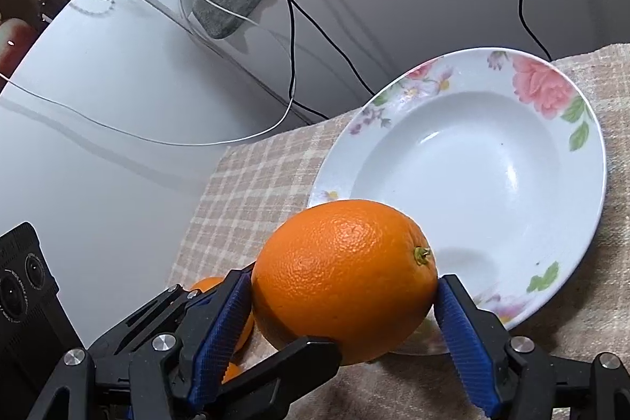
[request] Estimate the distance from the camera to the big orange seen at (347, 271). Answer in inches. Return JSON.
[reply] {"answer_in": 3.8}
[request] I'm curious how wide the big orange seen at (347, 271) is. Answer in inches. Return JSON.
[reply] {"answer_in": 2.5}
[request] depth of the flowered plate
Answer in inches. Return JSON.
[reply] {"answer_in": 6.9}
